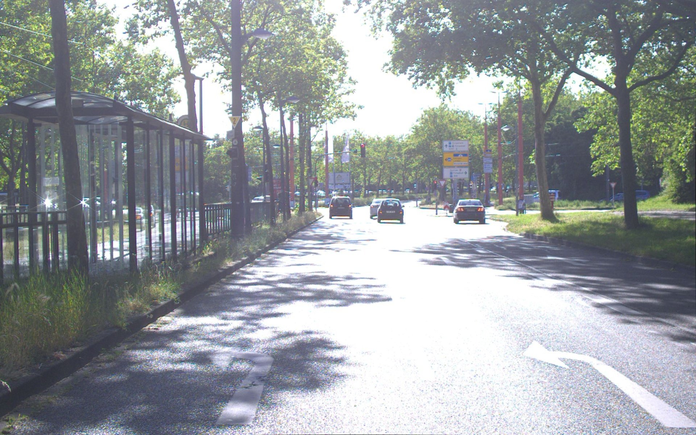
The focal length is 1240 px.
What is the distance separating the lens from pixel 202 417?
836 cm

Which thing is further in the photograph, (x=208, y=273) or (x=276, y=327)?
(x=208, y=273)

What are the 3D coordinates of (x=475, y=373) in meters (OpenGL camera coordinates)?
(1.12, -1.37, -10.65)

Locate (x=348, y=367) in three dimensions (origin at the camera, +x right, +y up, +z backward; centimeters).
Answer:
(3, -135, -1095)

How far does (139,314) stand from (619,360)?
5402 millimetres

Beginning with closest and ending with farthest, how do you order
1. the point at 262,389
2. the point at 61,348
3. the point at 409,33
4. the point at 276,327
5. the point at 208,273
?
the point at 262,389 < the point at 61,348 < the point at 276,327 < the point at 208,273 < the point at 409,33

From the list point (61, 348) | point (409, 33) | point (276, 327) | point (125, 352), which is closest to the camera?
point (61, 348)

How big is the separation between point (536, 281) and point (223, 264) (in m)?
5.65

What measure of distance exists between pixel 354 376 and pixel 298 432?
2.62 meters

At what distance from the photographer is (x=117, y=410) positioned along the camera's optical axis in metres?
8.63

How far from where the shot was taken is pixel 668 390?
982 centimetres

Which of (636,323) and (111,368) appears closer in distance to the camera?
(111,368)

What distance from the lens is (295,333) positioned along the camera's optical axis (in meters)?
13.4

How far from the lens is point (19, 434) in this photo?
7.76 metres

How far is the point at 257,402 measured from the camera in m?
9.04

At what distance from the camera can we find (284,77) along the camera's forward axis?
52.9 meters

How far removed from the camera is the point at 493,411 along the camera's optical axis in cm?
880

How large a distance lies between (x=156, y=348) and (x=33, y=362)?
8.47 ft

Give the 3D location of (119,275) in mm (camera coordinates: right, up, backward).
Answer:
(-2857, -784, -15663)

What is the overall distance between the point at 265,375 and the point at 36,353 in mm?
1919

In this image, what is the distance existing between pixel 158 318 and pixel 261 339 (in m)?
1.89

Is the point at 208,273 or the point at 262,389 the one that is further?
the point at 208,273

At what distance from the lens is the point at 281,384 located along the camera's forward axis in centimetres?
997
